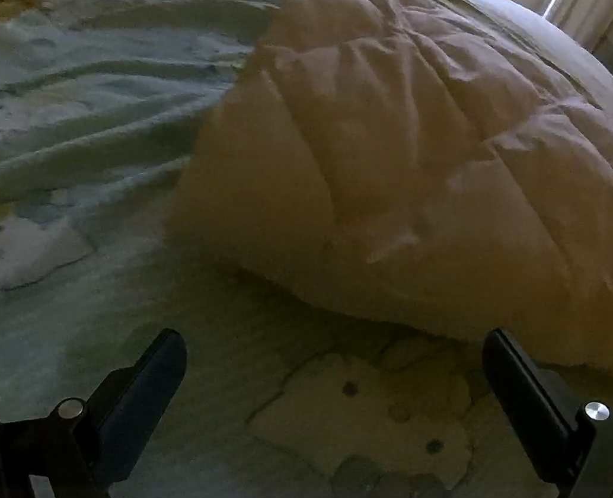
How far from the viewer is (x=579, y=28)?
165.0 cm

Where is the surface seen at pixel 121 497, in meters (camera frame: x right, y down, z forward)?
(-0.068, 0.089, 0.096)

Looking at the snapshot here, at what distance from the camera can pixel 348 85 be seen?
129 mm

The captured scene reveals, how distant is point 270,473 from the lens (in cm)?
11.6

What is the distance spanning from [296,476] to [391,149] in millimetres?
127

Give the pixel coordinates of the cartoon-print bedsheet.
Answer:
(37, 188)

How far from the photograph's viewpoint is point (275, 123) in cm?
12.4

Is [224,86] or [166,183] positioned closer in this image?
[166,183]

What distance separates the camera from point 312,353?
14.7cm

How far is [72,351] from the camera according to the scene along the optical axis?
0.389 ft

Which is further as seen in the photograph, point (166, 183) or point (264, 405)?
point (166, 183)

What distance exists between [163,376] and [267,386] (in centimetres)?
5.1

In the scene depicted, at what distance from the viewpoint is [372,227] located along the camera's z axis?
125mm

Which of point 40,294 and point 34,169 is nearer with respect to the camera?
point 40,294

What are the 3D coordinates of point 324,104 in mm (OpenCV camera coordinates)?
(6, -53, 126)

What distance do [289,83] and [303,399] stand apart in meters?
0.121

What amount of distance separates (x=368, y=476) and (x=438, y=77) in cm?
16.8

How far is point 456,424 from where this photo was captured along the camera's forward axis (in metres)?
0.141
